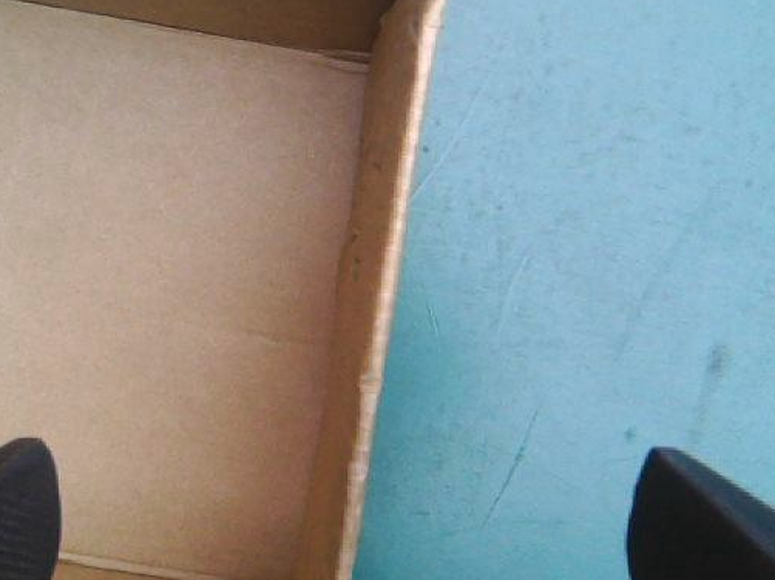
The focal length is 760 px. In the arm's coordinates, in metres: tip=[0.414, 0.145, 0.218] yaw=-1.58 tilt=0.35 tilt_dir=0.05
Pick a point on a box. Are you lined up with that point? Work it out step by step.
Box: pixel (128, 176)
Going straight down, the gripper lands at: (346, 468)
Gap right in the picture ≈ -0.074 m
Gap up in the picture ≈ 0.068 m
Picture right, in the arm's axes = (cos(yaw), sin(yaw)) = (cos(-1.58), sin(-1.58)) = (-0.009, -1.000)
Picture up, in the arm's axes = (-sin(yaw), cos(yaw)) = (1.000, -0.009)
Move = gap right · picture right + gap up · picture up = -0.074 · (-0.009, -1.000) + 0.068 · (1.000, -0.009) = (0.069, 0.073) m
Target = tip + move = (0.414, 0.145) + (0.069, 0.073) = (0.483, 0.218) m
Length of the move = √(0.069² + 0.073²) = 0.100 m
Lined up (within 0.02 m)? 0.100 ≥ 0.02, so no
